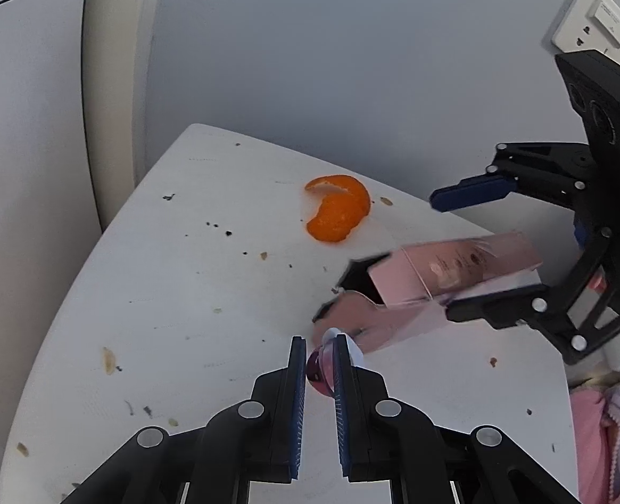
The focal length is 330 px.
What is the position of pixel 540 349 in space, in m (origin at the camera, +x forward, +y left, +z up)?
(0.231, -0.207, -0.085)

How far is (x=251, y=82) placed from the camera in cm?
26.9

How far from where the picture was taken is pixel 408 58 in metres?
0.227

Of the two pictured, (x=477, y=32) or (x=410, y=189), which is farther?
(x=410, y=189)

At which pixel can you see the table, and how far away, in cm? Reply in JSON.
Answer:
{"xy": [194, 302], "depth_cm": 16.8}

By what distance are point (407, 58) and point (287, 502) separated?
30.8 centimetres

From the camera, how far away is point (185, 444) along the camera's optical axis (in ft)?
0.223

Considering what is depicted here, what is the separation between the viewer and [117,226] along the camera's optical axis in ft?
0.592

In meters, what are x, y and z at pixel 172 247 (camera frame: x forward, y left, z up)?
(0.184, 0.082, 0.003)

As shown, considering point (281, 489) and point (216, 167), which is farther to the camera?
point (216, 167)

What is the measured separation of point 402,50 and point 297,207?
15.7 cm

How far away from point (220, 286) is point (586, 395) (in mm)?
409

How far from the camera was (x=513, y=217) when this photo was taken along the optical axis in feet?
0.993

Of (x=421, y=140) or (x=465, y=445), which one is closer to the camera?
(x=465, y=445)

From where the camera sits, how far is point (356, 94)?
26.1 cm

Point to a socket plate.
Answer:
(604,33)

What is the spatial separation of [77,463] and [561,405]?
34.3 centimetres

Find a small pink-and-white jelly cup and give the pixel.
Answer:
(322,368)

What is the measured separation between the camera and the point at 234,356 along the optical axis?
0.157 metres

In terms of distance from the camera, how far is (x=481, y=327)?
22.4 centimetres
